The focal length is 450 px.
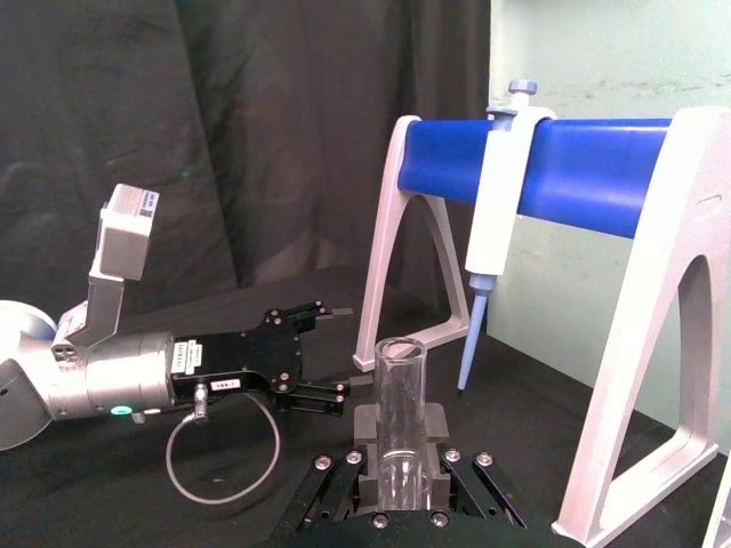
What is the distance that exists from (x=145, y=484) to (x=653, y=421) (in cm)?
45.4

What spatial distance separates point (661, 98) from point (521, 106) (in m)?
0.430

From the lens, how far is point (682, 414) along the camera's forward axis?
0.353 metres

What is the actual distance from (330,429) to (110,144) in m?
0.496

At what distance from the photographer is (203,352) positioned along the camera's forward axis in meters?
0.345

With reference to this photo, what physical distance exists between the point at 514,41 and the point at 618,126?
0.585 meters

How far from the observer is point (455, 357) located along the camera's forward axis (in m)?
0.538

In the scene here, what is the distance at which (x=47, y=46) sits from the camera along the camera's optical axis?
0.551m

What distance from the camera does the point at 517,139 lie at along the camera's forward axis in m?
0.307

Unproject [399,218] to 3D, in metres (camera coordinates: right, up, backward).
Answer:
(0.037, 0.061, -0.486)

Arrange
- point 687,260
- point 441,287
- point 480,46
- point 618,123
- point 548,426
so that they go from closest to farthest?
point 687,260 < point 618,123 < point 548,426 < point 480,46 < point 441,287

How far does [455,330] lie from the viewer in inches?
22.82

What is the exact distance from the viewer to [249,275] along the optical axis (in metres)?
0.787

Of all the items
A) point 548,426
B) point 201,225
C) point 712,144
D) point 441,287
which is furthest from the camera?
point 441,287

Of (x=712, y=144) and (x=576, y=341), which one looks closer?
(x=712, y=144)

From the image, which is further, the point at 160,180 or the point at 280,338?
the point at 160,180

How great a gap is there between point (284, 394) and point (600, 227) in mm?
241

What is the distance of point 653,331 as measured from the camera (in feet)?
0.833

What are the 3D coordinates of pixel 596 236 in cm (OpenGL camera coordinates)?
(37.8, 6.2, -73.0)

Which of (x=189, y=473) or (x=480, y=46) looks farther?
(x=480, y=46)

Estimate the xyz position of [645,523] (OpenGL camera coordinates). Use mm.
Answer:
(198, -176, -315)

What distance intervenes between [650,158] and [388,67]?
0.592m

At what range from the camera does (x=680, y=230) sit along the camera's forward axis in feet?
0.778
